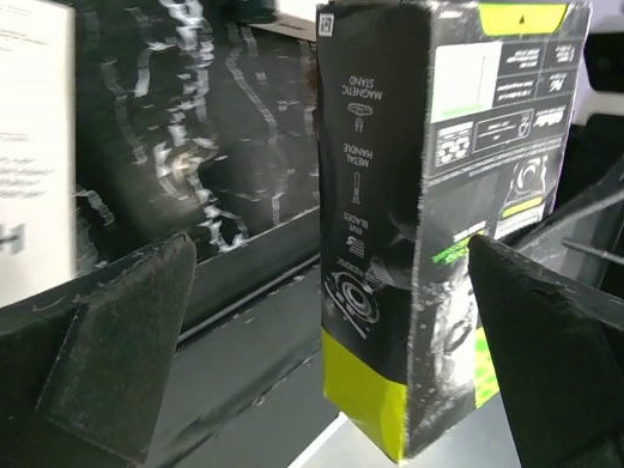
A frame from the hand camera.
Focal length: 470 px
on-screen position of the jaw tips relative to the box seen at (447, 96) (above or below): Below.
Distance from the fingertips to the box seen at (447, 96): 0.058 meters.
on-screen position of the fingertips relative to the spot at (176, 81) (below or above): Below.
